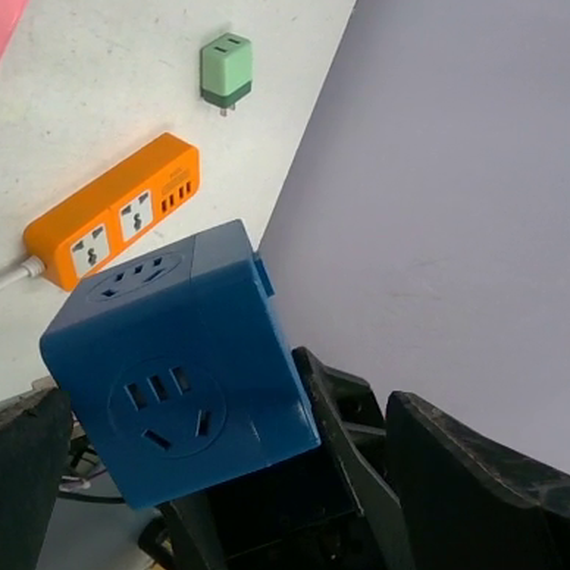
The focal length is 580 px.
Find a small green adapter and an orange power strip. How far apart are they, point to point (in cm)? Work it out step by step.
Small green adapter: pixel (224, 59), depth ≈ 45.4 cm
Orange power strip: pixel (93, 225), depth ≈ 41.4 cm
Offset in the image plane ≈ 16.7 cm
Depth offset = 45.4 - 41.4 = 4.0 cm
Straight-line distance = √(offset in the image plane² + depth offset²) = √(16.7² + 4.0²) = 17.2 cm
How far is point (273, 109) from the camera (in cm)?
60.8
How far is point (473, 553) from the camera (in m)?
0.091
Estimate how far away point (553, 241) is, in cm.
64.6
